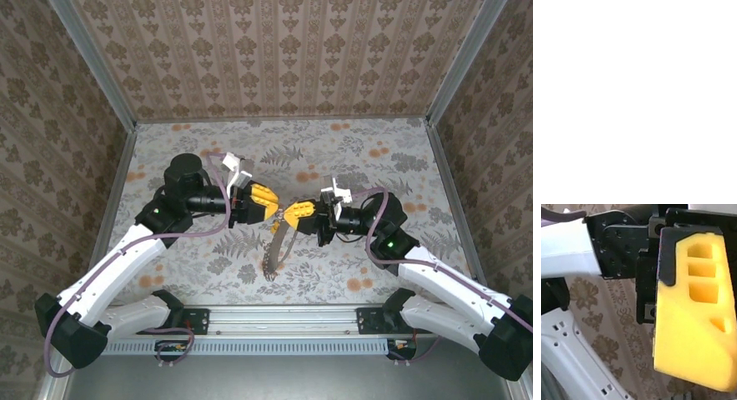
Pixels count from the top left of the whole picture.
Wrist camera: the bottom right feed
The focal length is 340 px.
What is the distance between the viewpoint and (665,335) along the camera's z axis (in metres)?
0.115

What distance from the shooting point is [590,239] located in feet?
1.029

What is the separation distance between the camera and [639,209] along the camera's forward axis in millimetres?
293

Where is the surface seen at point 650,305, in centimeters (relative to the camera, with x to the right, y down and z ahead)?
(0.7, 0.2, 18.5)

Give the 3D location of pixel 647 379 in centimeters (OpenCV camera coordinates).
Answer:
(2.1, 18.0, 79.1)

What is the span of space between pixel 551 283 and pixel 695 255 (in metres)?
0.349

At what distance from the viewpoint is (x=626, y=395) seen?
46.4 centimetres

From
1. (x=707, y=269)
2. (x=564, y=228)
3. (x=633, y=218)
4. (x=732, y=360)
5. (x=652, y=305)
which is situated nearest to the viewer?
(x=732, y=360)

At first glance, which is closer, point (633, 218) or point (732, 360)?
point (732, 360)

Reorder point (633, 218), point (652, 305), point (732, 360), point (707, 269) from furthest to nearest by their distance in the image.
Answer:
1. point (633, 218)
2. point (652, 305)
3. point (707, 269)
4. point (732, 360)

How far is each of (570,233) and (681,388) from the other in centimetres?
54.9

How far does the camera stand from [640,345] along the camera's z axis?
77.0 cm

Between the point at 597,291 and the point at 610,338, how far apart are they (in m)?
0.111

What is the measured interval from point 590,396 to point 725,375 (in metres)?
0.369

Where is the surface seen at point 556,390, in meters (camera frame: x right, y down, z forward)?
(-0.184, 0.202, 0.809)

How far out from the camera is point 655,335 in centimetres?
11.9

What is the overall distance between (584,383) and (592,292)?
1.080 feet

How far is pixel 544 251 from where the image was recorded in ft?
1.223

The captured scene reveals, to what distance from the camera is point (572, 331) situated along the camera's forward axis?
468 mm

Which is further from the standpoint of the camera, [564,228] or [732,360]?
[564,228]

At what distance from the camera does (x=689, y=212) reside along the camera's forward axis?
155 mm

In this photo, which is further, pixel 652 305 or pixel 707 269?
pixel 652 305

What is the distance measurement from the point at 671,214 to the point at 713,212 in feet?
0.065
